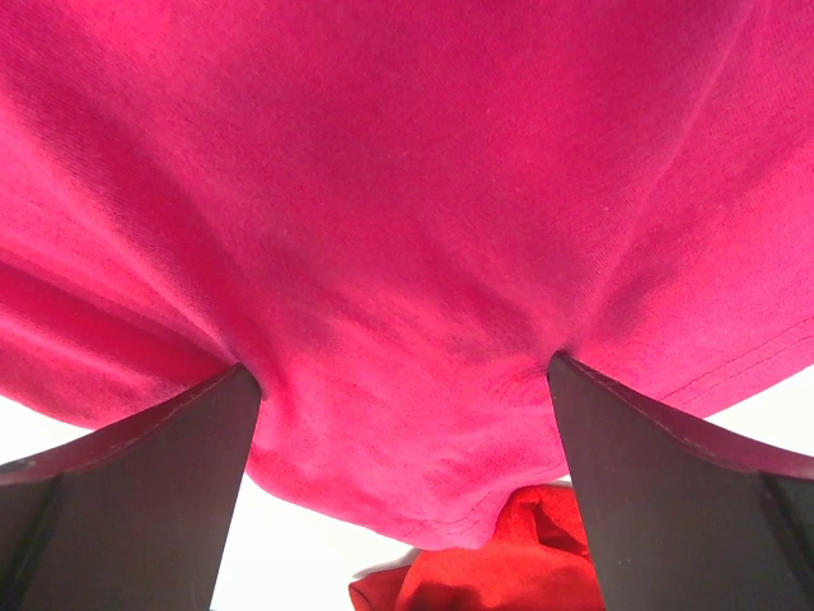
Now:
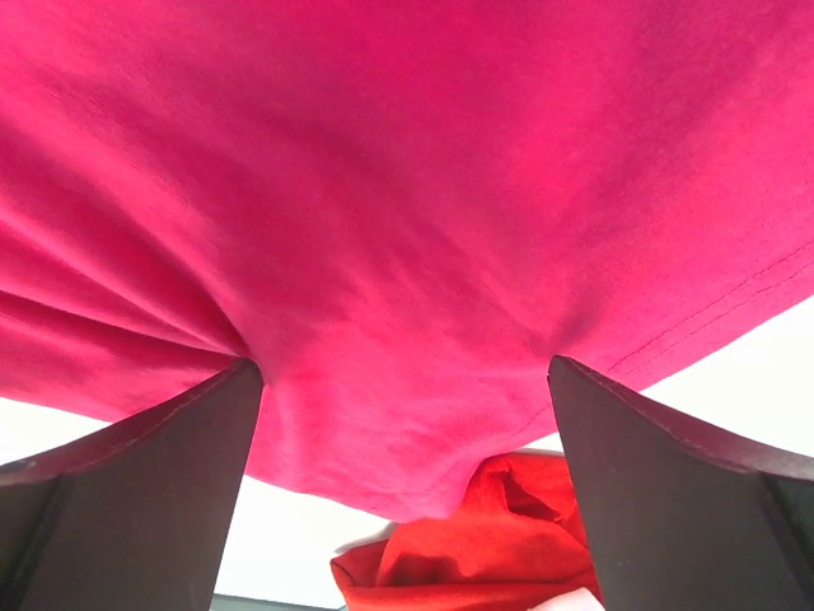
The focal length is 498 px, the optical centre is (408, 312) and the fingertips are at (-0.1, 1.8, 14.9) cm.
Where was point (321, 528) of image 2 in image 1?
[344, 552]
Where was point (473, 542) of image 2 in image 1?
[498, 573]
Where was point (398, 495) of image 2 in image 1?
[430, 523]
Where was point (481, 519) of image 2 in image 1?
[509, 550]
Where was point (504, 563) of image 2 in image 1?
[527, 595]
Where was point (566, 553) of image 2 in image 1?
[591, 587]
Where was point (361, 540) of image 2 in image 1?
[382, 565]
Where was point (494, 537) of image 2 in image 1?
[519, 569]
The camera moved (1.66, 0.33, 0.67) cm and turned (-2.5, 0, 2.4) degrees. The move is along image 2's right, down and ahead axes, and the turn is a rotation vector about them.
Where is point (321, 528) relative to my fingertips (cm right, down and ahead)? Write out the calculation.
In image 1: (344, 552)
Lens distortion: small
With the camera's turn undone = (344, 552) rotated by (2.5, 0, -2.4) degrees = (355, 528)
Shift in x = 355 - 321 = 34 px
Pixels from centre = 355 - 408 = -53 px
Depth = (focal length * move right - pixels from centre * move ahead) / shift = (498 * 1.66 - (-53) * 0.67) / 34 = (826.68 - (-35.51)) / 34 = 862.19 / 34 = 25.4 cm
Right of the camera = (x - centre x) * depth / focal length = (321 - 408) * 25.4 / 498 = -4.4 cm
Down from the camera = (y - centre y) * depth / focal length = (528 - 312) * 25.4 / 498 = 11.0 cm
Offset = (right, down, depth) - fingertips = (-4.4, 11.0, 25.4) - (-0.1, 1.8, 14.9) = (-4.3, 9.2, 10.5) cm
Would the fingertips close on that exact spot? no
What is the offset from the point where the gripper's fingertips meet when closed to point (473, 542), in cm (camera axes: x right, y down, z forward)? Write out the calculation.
In image 1: (498, 573)
Lens distortion: small
With the camera's turn undone = (498, 573) rotated by (2.5, 0, -2.4) degrees = (506, 542)
Shift in x = 506 - 473 = 33 px
Pixels from centre = 506 - 408 = 98 px
Depth = (focal length * move right - pixels from centre * move ahead) / shift = (498 * 1.66 - 98 * 0.67) / 33 = (826.68 - 65.66) / 33 = 761.02 / 33 = 23.1 cm
Right of the camera ~ 3.1 cm
Down from the camera ~ 10.8 cm
Offset = (right, down, depth) - fingertips = (3.1, 10.8, 23.1) - (-0.1, 1.8, 14.9) = (3.2, 9.0, 8.2) cm
Would the fingertips close on that exact spot? no
